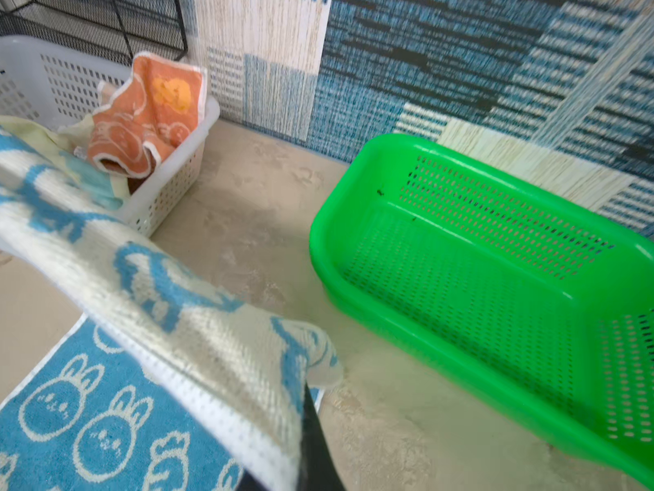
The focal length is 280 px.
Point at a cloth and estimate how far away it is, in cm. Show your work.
Pixel: (151, 115)
Edge pixels: (129, 176), (164, 58)
Size in the image = sqrt((164 - 129)^2 + (176 - 58)^2) = 123 px
Actual size ≈ 15.3 cm
Depth = focal length * actual size / size in the image = 280 * 15.3 / 123 = 34.8 cm
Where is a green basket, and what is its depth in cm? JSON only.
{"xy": [518, 290], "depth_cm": 36.9}
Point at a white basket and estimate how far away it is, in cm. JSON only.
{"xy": [17, 75], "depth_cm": 40.5}
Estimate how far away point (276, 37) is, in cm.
42.1
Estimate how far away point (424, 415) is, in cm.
28.1
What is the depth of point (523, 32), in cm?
32.2
